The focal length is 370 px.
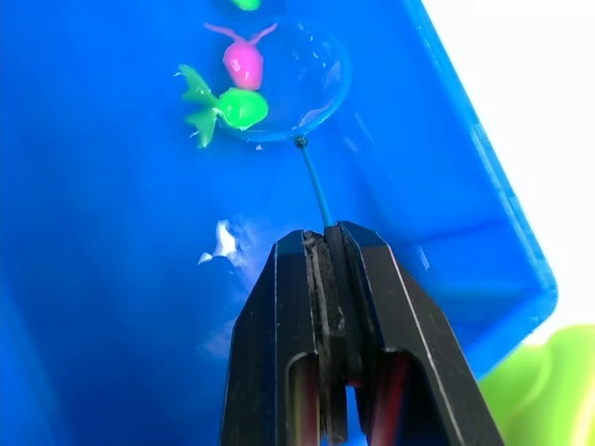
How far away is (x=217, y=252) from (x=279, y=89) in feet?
0.296

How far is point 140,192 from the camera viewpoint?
16.4 centimetres

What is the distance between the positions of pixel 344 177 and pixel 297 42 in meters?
0.078

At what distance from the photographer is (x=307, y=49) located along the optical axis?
19.7 cm

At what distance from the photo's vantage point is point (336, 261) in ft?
0.252

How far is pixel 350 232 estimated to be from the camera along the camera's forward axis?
82 mm

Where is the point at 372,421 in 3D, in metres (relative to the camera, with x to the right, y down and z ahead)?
(0.013, 0.035, 0.064)

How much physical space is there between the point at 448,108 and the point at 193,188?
4.62 inches

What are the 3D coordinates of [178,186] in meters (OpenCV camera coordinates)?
(-0.055, -0.016, 0.170)

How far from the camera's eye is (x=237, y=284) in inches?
6.69

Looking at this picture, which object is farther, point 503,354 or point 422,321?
point 503,354

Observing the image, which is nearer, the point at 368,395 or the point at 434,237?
the point at 368,395

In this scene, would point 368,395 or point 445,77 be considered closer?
point 368,395

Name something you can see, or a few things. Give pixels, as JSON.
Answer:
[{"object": "net", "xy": [295, 81]}]

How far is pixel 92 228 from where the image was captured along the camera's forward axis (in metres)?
0.154

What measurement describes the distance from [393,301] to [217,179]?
13.0cm

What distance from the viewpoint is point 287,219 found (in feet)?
0.599

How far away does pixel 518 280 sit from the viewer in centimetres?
14.0
